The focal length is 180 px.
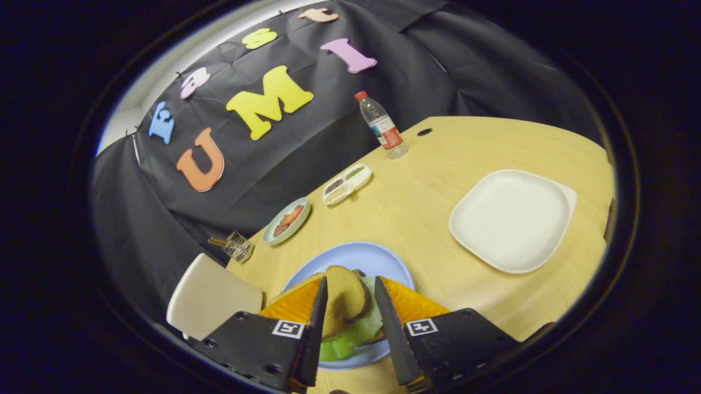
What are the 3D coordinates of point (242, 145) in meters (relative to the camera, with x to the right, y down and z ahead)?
(-0.536, -0.296, 0.668)

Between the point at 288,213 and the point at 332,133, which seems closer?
the point at 288,213

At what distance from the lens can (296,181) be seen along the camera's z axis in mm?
790

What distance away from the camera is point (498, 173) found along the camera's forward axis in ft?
0.599

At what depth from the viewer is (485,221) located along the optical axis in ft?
0.531

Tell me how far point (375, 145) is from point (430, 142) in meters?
0.401

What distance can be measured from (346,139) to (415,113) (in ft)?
1.296

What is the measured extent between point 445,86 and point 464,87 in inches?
4.52

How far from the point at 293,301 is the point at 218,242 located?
540 mm

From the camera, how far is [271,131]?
2.231ft

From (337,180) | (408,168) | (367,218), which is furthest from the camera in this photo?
(337,180)

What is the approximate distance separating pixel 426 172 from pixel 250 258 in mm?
638

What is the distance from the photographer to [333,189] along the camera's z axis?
0.540 meters

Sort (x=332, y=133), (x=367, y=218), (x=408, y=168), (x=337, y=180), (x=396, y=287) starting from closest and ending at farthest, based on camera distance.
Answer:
(x=396, y=287), (x=367, y=218), (x=408, y=168), (x=337, y=180), (x=332, y=133)

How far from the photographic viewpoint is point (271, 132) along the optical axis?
68.2 cm

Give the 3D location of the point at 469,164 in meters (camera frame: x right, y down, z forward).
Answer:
(0.207, -0.074, 0.268)

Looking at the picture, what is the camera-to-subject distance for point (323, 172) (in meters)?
0.802

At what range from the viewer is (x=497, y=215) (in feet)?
0.505

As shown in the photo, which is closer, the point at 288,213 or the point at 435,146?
the point at 435,146

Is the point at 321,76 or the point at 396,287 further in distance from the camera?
the point at 321,76

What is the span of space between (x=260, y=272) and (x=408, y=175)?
469 mm

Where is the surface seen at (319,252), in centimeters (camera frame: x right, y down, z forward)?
(-7.2, 11.9, 32.7)

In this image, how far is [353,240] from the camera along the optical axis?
0.304 m
